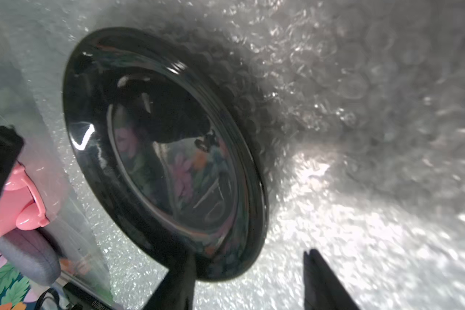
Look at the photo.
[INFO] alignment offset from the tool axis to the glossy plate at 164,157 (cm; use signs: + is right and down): -4, -1
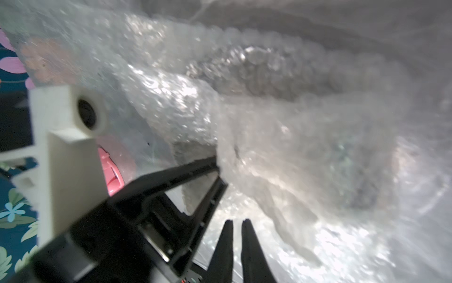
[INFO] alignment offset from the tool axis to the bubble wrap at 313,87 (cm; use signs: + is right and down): +5, -7
